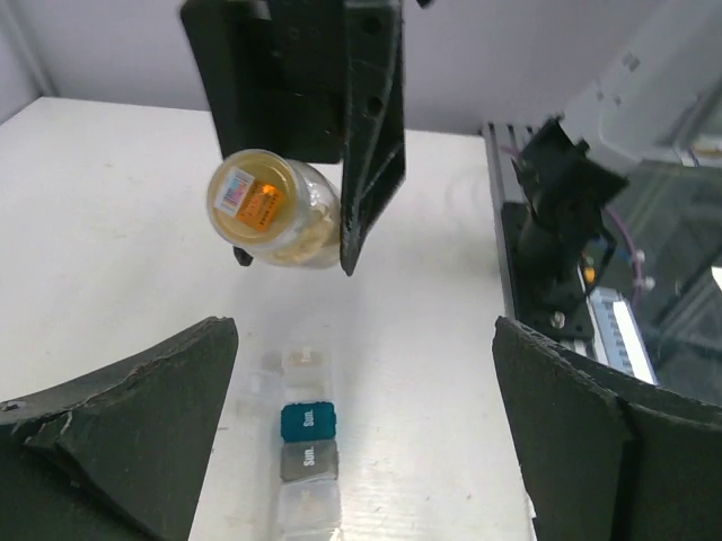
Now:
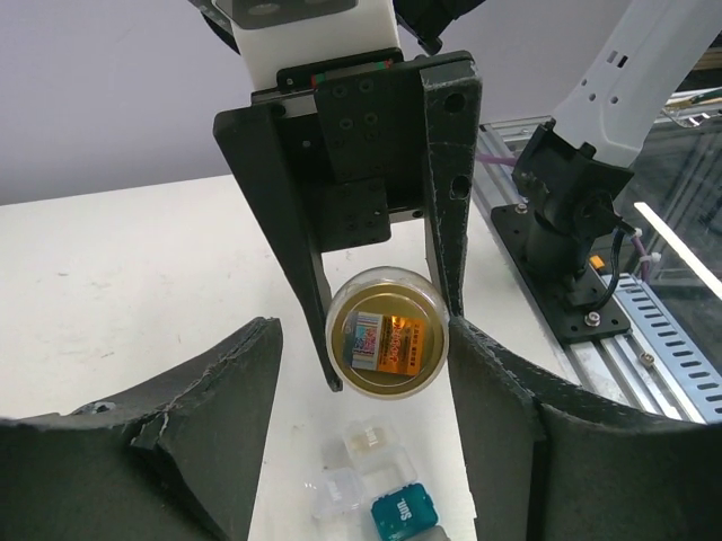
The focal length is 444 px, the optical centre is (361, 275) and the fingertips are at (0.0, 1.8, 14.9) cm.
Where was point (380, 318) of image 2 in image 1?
[252, 179]
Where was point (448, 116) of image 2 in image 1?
[366, 37]
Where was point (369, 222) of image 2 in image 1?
[321, 140]
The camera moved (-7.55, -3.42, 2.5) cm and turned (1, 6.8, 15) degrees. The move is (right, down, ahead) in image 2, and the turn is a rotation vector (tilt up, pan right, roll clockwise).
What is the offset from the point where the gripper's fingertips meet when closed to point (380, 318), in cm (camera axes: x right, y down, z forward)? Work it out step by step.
Match in image 1: (252, 179)
Lens distortion: small
Without the rotation = (252, 179) rotated by (-1, -6.8, -15) degrees = (174, 223)
Shift in x = 174 - 380 = -206 px
Pixels from centre = 174 - 361 = -187 px
Depth = (focal length · move right - pixels from centre · move ahead) / shift = (444 · (-7.55) - (-187) · 2.5) / (-206) = (-3352.2 - (-467.5)) / (-206) = -2884.7 / (-206) = 14.0 cm
Right of the camera = (x - centre x) · depth / focal length = (380 - 361) · 14.0 / 444 = 0.6 cm
Down from the camera = (y - centre y) · depth / focal length = (318 - 275) · 14.0 / 444 = 1.4 cm
From the fingertips = (right, down, depth) - fingertips = (0.6, 1.4, 14.0) - (0.0, 1.8, 14.9) = (0.6, -0.4, -0.9) cm
Would the fingertips close on that exact spot? yes
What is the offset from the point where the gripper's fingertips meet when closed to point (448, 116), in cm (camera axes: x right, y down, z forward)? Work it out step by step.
Match in image 1: (366, 37)
Lens distortion: small
Without the rotation = (366, 37) rotated by (-1, -6.8, -15) degrees = (253, 57)
Shift in x = 253 - 448 = -195 px
Pixels from centre = 253 - 361 = -108 px
Depth = (focal length · move right - pixels from centre · move ahead) / shift = (444 · (-7.55) - (-108) · 2.5) / (-195) = (-3352.2 - (-270)) / (-195) = -3082.2 / (-195) = 15.8 cm
Right of the camera = (x - centre x) · depth / focal length = (448 - 361) · 15.8 / 444 = 3.1 cm
Down from the camera = (y - centre y) · depth / focal length = (116 - 275) · 15.8 / 444 = -5.7 cm
From the fingertips = (right, down, depth) - fingertips = (3.1, -5.7, 15.8) - (0.0, 1.8, 14.9) = (3.1, -7.5, 0.9) cm
Would the fingertips close on that exact spot? no
